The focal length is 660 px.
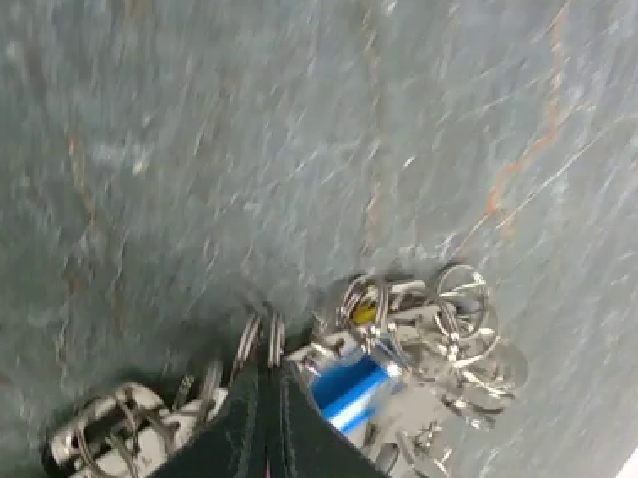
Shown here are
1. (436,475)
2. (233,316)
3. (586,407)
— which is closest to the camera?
(233,316)

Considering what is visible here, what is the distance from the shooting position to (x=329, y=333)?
17.1 centimetres

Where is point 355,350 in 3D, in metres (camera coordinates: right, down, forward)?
(0.010, 0.030, 0.179)

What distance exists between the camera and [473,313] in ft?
0.71

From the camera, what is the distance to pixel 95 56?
97 millimetres

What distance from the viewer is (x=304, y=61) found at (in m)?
0.12

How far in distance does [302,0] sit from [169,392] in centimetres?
8.6

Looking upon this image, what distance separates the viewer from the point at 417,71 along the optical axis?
0.14 m

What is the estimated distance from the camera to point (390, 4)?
130 millimetres

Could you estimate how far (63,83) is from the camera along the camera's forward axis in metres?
0.10

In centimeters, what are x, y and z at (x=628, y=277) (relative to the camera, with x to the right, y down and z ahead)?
(14.0, 1.8, 30.7)

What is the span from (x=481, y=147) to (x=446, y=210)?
0.02 metres

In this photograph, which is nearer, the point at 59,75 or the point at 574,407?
the point at 59,75

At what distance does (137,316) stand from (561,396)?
0.27m

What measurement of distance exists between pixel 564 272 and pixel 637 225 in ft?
0.15

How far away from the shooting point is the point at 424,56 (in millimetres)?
143

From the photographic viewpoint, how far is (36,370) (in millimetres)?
117

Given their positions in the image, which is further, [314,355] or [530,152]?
[530,152]

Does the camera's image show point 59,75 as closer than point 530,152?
Yes

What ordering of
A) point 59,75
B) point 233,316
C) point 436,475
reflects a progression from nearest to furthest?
point 59,75 → point 233,316 → point 436,475

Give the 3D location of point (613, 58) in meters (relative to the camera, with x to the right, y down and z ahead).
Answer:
(0.083, -0.051, 0.195)

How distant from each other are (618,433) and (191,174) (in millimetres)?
462
